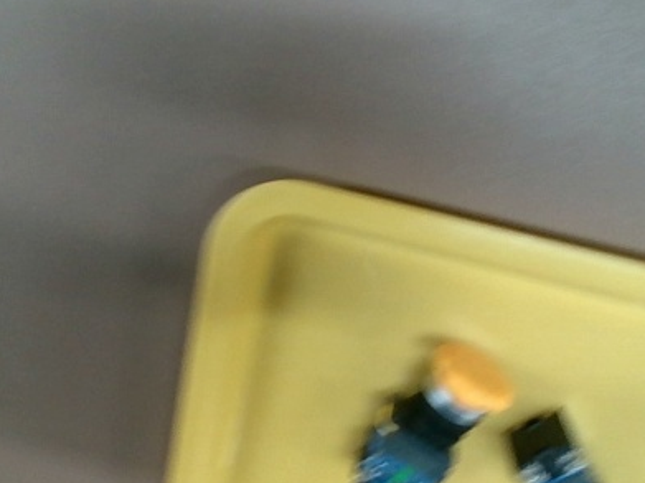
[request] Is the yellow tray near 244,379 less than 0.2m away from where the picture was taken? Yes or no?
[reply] no
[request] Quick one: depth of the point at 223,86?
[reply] It's 27.5cm away.
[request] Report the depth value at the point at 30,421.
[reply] Looks like 34.4cm.
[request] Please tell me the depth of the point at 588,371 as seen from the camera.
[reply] The camera is 28.9cm from the point at 588,371.
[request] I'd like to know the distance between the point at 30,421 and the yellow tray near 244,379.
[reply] The distance is about 13.4cm.
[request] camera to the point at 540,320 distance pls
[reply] I'd estimate 28.5cm.
